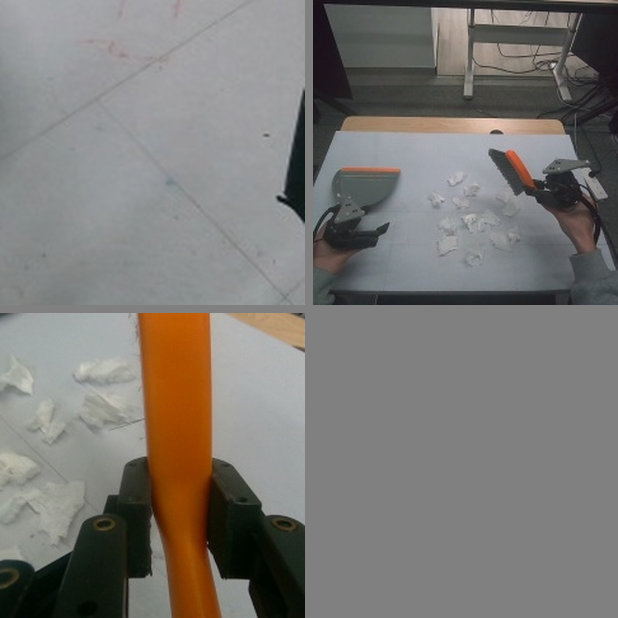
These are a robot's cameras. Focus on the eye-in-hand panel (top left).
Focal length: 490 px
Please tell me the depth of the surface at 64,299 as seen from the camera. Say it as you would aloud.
six inches
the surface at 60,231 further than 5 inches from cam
yes
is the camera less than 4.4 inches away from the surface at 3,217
no
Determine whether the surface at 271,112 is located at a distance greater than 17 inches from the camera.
no
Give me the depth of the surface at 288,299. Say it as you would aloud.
six inches
